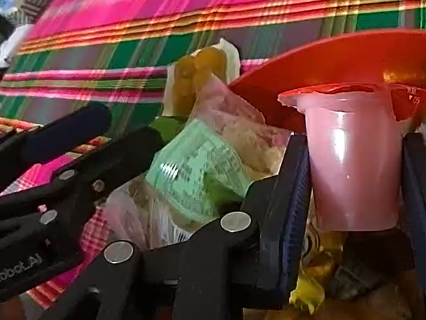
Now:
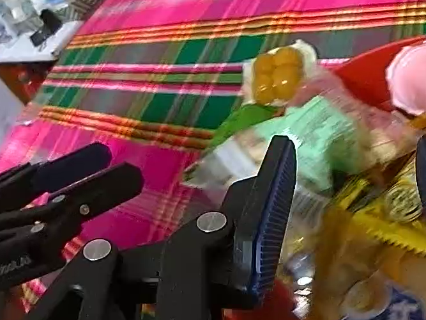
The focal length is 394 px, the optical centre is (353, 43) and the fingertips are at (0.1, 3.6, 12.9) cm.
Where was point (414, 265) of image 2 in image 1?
out of view
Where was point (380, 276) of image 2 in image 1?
out of view
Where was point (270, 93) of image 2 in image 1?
[190, 100]
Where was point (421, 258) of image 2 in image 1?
out of view
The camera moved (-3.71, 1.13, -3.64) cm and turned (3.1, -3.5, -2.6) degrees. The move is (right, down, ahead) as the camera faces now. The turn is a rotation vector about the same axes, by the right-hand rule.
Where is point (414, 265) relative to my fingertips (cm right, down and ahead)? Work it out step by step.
In image 1: out of view, so can't triangulate
Depth ≈ 13.1 cm
Right of the camera ≈ 2.3 cm
Down from the camera ≈ 8.4 cm
Offset = (right, down, depth) - fingertips = (2.3, 8.4, 13.1) - (0.1, 3.6, 12.9) = (2.2, 4.8, 0.2) cm
Between the fingers? no
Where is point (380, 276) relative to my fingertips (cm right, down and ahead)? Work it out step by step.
In image 1: out of view, so can't triangulate
Depth ≈ 12.3 cm
Right of the camera ≈ 1.0 cm
Down from the camera ≈ 8.3 cm
Offset = (right, down, depth) - fingertips = (1.0, 8.3, 12.3) - (0.1, 3.6, 12.9) = (0.9, 4.7, -0.6) cm
Between the fingers? no
